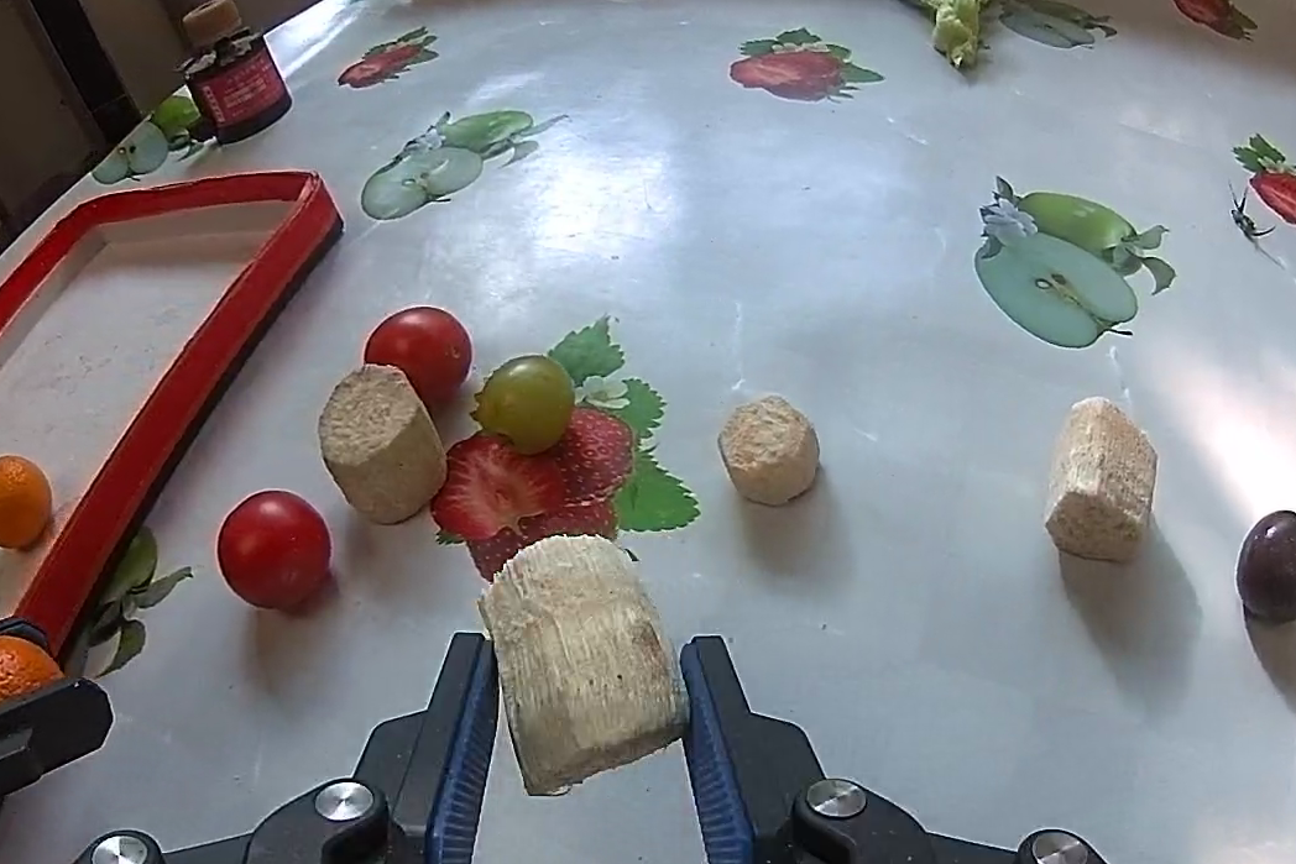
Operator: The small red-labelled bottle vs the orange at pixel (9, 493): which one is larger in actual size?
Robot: The small red-labelled bottle
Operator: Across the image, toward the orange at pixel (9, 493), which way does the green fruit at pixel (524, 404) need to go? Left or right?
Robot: Left
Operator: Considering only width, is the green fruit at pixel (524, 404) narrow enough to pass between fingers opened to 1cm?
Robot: No
